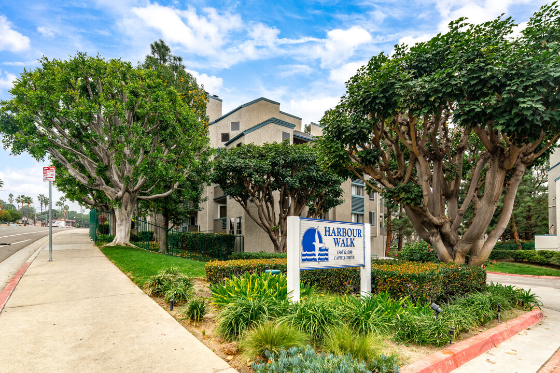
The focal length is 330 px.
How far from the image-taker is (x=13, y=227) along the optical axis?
167 feet

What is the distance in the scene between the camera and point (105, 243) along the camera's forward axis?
2106cm

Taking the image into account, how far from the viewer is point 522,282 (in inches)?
616

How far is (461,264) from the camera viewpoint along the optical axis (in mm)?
8695

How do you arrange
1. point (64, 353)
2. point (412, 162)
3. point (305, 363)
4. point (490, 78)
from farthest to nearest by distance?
point (412, 162) → point (490, 78) → point (64, 353) → point (305, 363)

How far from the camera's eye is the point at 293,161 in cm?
1958

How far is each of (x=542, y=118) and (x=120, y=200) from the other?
66.3ft

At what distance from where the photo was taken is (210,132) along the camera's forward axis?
32.3 metres

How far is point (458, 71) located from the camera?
784 cm

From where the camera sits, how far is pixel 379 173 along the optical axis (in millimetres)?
10914

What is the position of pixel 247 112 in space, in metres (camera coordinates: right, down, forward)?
(-2.90, -6.62, 29.22)

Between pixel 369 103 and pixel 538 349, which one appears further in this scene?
pixel 369 103

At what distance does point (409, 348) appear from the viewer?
477 cm

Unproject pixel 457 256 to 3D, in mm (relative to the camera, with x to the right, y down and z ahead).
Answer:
(5241, 2073, 9625)

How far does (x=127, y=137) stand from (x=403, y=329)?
56.6 ft

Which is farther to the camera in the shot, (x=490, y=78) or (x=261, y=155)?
(x=261, y=155)

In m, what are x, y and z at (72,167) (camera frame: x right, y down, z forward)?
(-13.07, -1.19, 20.58)

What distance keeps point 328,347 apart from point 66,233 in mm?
43844

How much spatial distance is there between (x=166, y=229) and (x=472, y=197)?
53.0 feet

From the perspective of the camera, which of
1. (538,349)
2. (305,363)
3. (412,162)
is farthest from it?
(412,162)

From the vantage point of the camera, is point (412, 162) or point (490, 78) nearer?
point (490, 78)

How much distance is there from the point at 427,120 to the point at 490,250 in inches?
161

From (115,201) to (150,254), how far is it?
16.9ft
